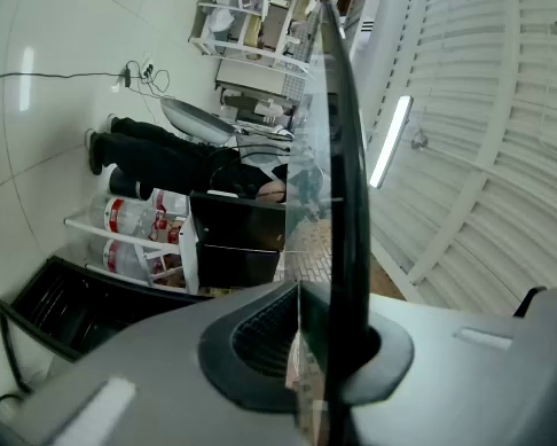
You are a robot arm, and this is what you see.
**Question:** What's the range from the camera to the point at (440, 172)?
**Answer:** Roughly 1.350 m.

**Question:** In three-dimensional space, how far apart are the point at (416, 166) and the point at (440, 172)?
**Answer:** roughly 0.360 m

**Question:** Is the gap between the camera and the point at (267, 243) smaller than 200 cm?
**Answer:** Yes

